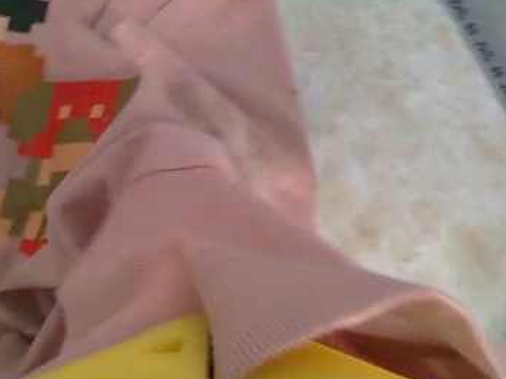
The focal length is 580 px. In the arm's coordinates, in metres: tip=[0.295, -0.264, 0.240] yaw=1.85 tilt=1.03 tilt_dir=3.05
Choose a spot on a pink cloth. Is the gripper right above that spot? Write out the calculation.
Pink cloth: pixel (15, 15)
Where the gripper would land: (222, 346)
Gap right in the picture ≈ -0.017 m
Gap up in the picture ≈ 0.193 m
Picture right, in the arm's axes = (cos(yaw), sin(yaw)) = (cos(1.85), sin(1.85)) = (-0.276, 0.961)
Picture up, in the arm's axes = (-sin(yaw), cos(yaw)) = (-0.961, -0.276)
Move = gap right · picture right + gap up · picture up = -0.017 · (-0.276, 0.961) + 0.193 · (-0.961, -0.276) = (-0.181, -0.070) m
New position = tip + move = (0.295, -0.264) + (-0.181, -0.070) = (0.114, -0.334) m
Distance to move = √((-0.181)² + (-0.070)²) = 0.194 m
Lined up (within 0.02 m)? 0.194 ≥ 0.02, so no
